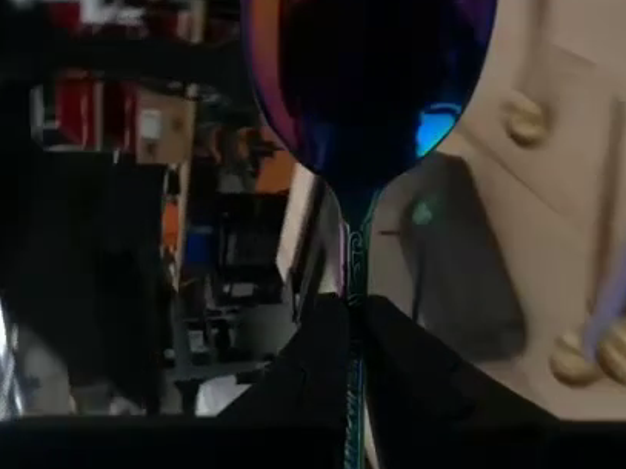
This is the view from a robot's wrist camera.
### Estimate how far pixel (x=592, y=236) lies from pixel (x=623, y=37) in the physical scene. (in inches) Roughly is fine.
5 inches.

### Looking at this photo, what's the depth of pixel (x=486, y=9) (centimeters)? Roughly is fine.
9 centimeters.

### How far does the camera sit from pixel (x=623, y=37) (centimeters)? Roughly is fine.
28 centimeters.

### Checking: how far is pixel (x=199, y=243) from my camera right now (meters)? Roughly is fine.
3.14 meters.

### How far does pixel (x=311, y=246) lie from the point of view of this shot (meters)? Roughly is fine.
0.71 meters.

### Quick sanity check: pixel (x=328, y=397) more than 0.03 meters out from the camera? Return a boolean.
True

